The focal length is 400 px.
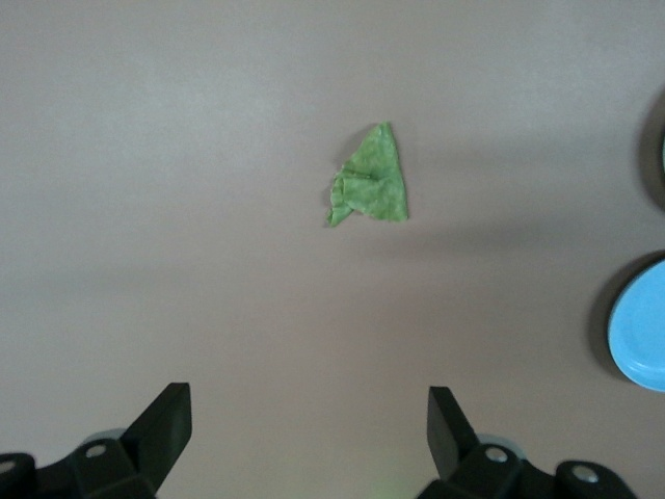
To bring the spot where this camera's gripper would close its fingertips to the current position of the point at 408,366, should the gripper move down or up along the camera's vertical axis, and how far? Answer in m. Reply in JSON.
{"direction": "down", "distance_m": 0.092}

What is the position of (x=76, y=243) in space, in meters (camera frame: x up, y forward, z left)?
(0.013, 0.514, 0.334)

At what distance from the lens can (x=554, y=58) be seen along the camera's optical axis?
0.442 meters

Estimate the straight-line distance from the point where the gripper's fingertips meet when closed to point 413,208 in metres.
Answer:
0.364

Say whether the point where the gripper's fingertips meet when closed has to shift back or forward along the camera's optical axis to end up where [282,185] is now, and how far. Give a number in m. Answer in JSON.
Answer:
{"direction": "forward", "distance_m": 0.324}

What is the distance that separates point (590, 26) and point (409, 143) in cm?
22.6

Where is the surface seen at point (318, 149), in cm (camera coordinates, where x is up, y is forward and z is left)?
(12.4, 47.6, 2.1)

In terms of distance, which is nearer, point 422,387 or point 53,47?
point 53,47

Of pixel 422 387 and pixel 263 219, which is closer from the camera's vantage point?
pixel 263 219

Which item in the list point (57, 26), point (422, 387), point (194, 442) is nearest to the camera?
point (57, 26)

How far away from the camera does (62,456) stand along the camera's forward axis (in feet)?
2.001

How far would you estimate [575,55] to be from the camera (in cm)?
44.1

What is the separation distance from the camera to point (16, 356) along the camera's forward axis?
0.563m

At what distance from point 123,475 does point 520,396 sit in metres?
0.577

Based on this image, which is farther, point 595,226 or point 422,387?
point 422,387

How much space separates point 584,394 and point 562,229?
0.245 metres

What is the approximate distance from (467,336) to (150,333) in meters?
0.429

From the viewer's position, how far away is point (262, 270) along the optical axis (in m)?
0.518

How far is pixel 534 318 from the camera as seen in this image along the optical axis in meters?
0.528

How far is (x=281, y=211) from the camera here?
49.7 cm

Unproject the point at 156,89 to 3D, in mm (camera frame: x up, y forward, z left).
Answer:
(189, 461, 207)

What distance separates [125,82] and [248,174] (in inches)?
6.79

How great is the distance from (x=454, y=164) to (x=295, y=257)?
224 millimetres

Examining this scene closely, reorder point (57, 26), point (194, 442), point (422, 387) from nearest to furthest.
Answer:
point (57, 26), point (422, 387), point (194, 442)

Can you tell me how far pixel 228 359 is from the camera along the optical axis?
0.556 meters

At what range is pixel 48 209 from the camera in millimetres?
503

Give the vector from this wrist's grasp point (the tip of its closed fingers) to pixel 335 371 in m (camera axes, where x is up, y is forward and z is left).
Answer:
(-0.100, 0.392, -0.009)
